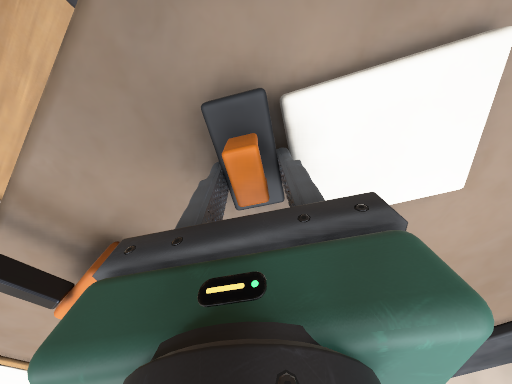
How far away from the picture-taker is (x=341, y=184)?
176mm

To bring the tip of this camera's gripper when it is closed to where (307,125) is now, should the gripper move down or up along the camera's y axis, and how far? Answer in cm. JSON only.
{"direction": "up", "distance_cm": 2.8}

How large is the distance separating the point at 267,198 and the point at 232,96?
0.08 m

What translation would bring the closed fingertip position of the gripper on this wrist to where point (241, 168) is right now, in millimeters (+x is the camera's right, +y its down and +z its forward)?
(-6, 10, -64)

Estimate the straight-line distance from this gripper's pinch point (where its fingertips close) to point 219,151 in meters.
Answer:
0.04

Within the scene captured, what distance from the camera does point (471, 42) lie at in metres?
0.12

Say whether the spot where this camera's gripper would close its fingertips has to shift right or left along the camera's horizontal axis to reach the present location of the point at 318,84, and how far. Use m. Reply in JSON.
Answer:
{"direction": "right", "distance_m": 0.051}

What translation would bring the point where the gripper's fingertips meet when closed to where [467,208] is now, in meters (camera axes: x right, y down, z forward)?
(0.252, 0.045, 0.033)

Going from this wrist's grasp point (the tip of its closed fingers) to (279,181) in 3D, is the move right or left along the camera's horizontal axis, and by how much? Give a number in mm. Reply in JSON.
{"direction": "right", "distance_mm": 25}

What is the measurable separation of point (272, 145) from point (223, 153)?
0.05 m

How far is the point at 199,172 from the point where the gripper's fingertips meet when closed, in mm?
54

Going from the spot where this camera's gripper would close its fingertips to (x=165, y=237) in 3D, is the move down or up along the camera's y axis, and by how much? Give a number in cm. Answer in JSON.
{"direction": "down", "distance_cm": 4.5}

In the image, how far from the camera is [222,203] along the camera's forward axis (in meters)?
0.15

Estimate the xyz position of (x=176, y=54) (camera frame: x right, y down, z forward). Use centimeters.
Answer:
(-5.9, -10.2, 13.8)

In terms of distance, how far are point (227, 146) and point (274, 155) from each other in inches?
1.79

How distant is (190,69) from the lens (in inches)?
5.61

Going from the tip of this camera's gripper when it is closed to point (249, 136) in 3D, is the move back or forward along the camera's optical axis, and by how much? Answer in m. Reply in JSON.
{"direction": "back", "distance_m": 0.049}

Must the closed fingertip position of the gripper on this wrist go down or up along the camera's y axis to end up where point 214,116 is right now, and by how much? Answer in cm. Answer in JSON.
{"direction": "up", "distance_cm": 3.1}

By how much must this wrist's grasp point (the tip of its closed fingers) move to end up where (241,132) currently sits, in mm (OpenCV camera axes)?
(-7, -21, -40)

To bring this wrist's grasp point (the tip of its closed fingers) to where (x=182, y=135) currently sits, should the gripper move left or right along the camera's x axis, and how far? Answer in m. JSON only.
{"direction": "left", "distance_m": 0.063}
